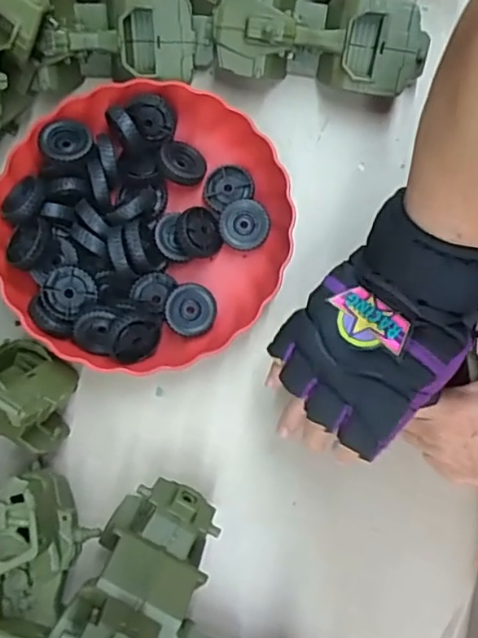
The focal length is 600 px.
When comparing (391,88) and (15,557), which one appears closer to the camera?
(15,557)

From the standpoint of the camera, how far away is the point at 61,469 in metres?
0.502

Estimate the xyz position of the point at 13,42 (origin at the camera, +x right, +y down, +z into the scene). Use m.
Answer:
(-0.167, -0.205, 0.438)

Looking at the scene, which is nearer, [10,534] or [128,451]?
[10,534]

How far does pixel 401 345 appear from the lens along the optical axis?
37.8cm

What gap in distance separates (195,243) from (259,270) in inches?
2.34

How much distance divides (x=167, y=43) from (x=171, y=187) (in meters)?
0.121

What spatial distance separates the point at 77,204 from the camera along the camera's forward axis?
19.57 inches

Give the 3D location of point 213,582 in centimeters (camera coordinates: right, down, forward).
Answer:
(-2.0, 21.3, 49.6)

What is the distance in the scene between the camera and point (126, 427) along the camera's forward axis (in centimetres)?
51.1

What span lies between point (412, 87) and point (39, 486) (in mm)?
467

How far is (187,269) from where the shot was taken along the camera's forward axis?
0.521 meters

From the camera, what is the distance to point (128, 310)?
0.480m

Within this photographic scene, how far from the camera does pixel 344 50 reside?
19.66 inches

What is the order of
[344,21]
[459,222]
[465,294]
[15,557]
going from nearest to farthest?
[459,222] → [465,294] → [15,557] → [344,21]

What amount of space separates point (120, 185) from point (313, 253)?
0.181m

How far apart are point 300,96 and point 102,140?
188 mm

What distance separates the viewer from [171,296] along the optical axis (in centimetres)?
49.7

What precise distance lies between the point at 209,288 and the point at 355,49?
9.77 inches

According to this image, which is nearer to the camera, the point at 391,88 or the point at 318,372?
the point at 318,372

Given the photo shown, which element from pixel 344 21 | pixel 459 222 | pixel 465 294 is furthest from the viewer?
pixel 344 21

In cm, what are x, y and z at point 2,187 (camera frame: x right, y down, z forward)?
(-19.8, -11.0, 50.0)

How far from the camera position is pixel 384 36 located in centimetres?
48.9
